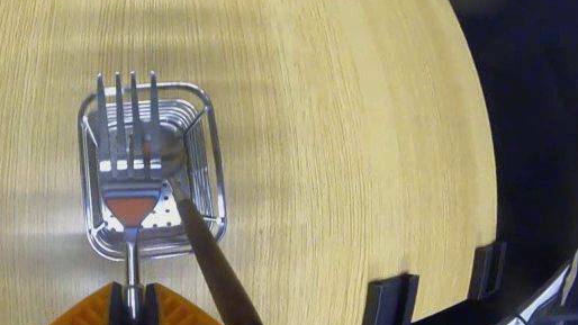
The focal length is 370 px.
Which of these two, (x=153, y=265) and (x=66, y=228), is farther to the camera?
(x=153, y=265)

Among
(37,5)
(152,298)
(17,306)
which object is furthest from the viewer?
(37,5)

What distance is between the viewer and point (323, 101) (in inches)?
13.69

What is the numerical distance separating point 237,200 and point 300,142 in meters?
0.082

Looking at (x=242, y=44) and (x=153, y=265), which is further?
(x=242, y=44)

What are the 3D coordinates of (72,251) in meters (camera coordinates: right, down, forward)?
(-0.162, 0.085, 0.244)

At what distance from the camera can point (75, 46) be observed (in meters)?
0.261

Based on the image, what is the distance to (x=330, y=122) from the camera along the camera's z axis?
0.348 metres

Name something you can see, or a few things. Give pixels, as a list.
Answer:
- fork [129,164]

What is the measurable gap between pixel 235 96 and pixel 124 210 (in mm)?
202

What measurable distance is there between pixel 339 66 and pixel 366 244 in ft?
0.644

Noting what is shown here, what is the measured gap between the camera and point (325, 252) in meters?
0.331

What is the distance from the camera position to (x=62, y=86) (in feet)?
0.833

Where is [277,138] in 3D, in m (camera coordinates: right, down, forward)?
(-0.010, -0.023, 0.323)

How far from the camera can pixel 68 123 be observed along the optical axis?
0.253m

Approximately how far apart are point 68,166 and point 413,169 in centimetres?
33.6

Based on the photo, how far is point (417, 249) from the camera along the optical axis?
0.379 metres

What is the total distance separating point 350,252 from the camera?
0.342 metres
